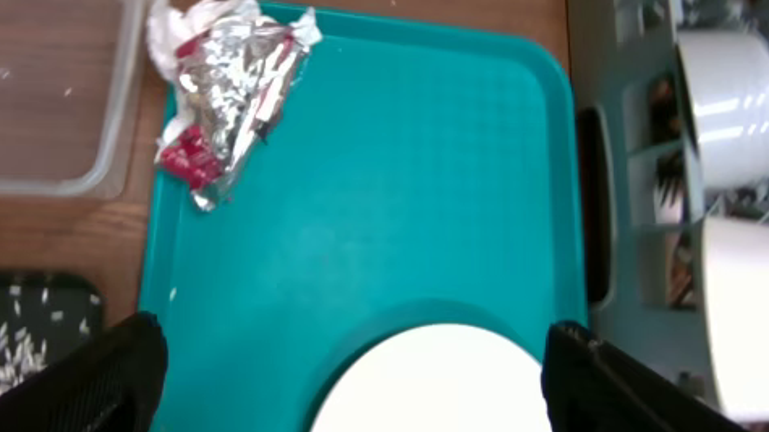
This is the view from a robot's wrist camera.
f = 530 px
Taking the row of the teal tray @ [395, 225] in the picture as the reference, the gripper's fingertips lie below it.
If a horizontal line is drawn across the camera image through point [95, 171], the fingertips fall below it.
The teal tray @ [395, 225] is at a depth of 374 millimeters.
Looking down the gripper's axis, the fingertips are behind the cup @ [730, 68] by 236 millimeters.
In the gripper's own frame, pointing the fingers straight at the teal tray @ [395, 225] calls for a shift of 28 millimeters right and 138 millimeters down.
